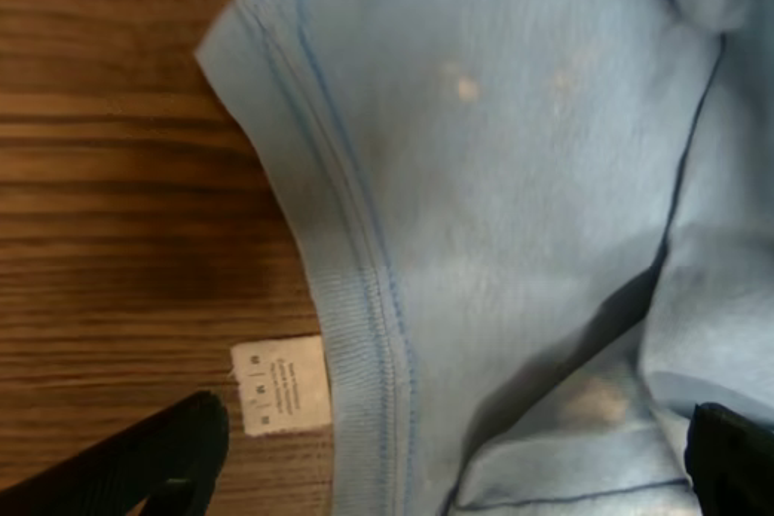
Is it left or right that the blue cloth at pixel [540, 142] needs to move in order to be horizontally centred in the image? Return JSON.
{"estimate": "left"}
Where the blue cloth at pixel [540, 142] is the reference, is the small white tag right or left of it in the photo? Return JSON.
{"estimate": "left"}
To head to the blue cloth at pixel [540, 142], should the small white tag move down or up in the image? Return JSON.
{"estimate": "up"}
Is the small white tag wider than 0.055 m across? Return JSON.
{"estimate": false}
